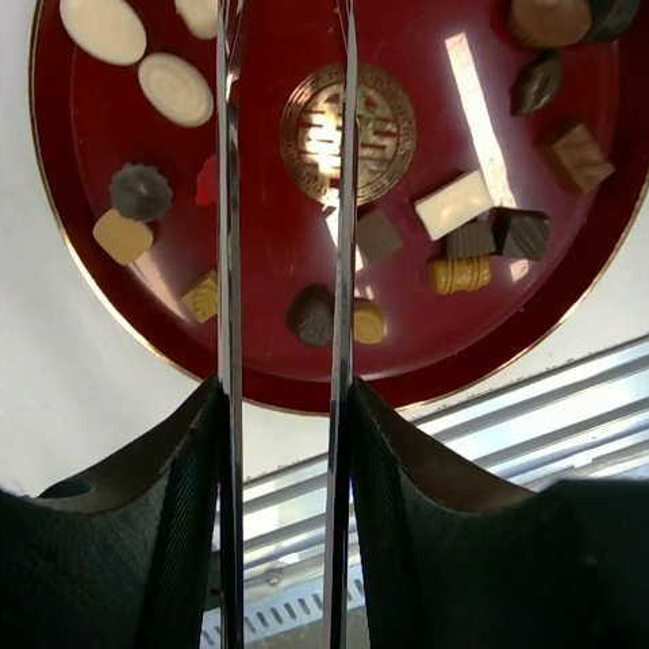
- est. distance the red plate at (444, 54) to the small dark chocolate at (521, 230): 0.10 m.
- estimated width of the small dark chocolate at (521, 230): 0.03 m.
